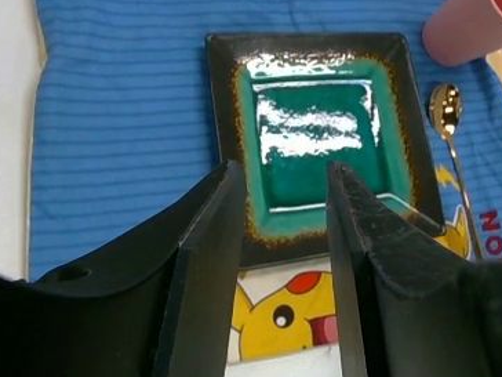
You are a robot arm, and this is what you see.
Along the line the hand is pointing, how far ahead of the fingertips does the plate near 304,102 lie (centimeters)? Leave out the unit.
24.5

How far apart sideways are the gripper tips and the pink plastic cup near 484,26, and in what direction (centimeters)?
right 17.1

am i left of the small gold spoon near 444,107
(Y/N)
Y.

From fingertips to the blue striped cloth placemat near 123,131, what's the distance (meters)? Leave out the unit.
0.336

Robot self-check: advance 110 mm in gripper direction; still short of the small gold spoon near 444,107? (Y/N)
Y.

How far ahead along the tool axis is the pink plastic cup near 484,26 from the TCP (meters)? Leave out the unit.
0.284

